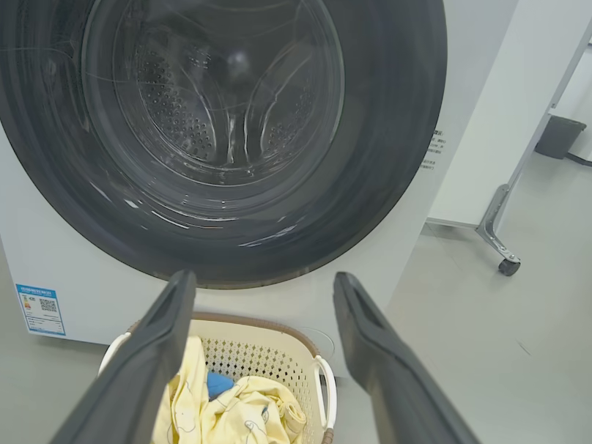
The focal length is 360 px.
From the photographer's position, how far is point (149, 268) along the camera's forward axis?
0.463 meters

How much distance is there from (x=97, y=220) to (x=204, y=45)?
249mm

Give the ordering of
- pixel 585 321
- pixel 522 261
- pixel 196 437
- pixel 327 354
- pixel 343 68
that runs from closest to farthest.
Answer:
pixel 343 68 < pixel 196 437 < pixel 327 354 < pixel 585 321 < pixel 522 261

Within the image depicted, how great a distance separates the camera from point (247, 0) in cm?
37.1

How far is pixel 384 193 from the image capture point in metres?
0.419

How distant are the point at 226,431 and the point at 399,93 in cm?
46.2

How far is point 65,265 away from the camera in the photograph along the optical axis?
1.643 feet

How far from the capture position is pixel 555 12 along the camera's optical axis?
97.7 centimetres

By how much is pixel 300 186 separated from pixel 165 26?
24.1cm

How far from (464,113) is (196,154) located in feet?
1.067

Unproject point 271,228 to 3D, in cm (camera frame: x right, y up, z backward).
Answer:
(-3.1, -0.9, -45.4)

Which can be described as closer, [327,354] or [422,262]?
[327,354]

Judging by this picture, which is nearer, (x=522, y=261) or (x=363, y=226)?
(x=363, y=226)

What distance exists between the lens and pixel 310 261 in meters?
0.458

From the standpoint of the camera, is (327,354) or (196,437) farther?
(327,354)

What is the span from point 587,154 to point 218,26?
357.6cm

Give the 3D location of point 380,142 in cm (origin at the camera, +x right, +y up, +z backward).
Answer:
(9.1, 8.5, -40.0)

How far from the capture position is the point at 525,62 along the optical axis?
104.0 centimetres

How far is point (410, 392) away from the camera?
0.225 ft

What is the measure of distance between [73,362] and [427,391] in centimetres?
68.1

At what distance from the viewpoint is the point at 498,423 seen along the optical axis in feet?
2.181

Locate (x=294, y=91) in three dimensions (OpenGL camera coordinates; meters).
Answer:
(-0.002, 0.151, -0.422)

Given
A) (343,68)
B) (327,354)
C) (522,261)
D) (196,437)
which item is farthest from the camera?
(522,261)
